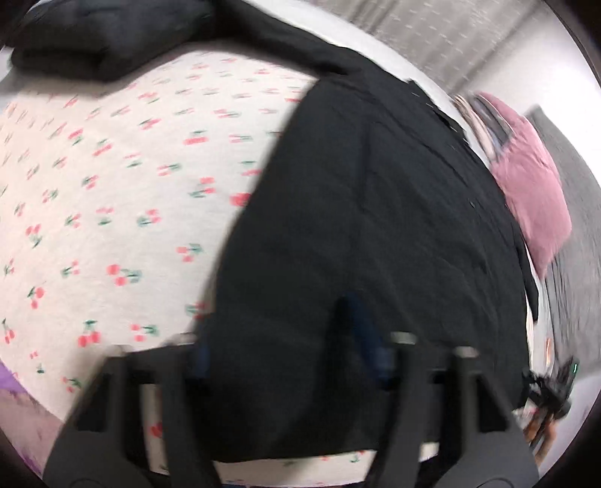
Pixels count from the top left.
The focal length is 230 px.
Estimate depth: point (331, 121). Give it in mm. 207
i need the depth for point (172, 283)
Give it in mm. 120
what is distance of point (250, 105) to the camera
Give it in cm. 19.9
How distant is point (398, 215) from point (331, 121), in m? 0.113
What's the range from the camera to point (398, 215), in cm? 19.7
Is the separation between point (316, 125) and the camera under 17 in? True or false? True
